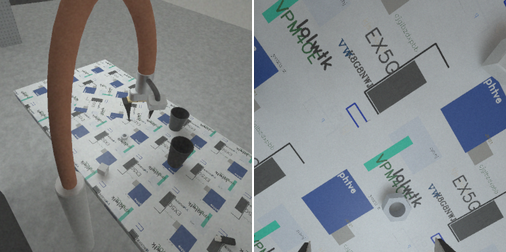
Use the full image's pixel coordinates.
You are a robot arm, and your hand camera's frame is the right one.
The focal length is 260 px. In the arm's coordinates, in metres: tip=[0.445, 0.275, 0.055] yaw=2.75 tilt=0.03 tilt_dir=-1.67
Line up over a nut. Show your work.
Nut: pixel (397, 213)
Where the gripper would land: (362, 174)
Offset right in the picture ≈ 0.036 m
Offset up in the picture ≈ -0.042 m
Picture right, in the arm's axes = (cos(yaw), sin(yaw)) = (cos(2.75), sin(2.75)) = (-0.924, 0.382)
Picture up, in the arm's axes = (-sin(yaw), cos(yaw)) = (-0.382, -0.924)
Move = offset right × picture right + offset up × picture up = 0.036 × (-0.924, 0.382) + (-0.042) × (-0.382, -0.924) = (-0.017, 0.053) m
New position = tip + move = (0.445, 0.275) + (-0.017, 0.053) = (0.428, 0.328) m
Length of the move = √((-0.017)² + 0.053²) = 0.056 m
Lined up to begin with (within 0.02 m)? 0.056 ≥ 0.02, so no
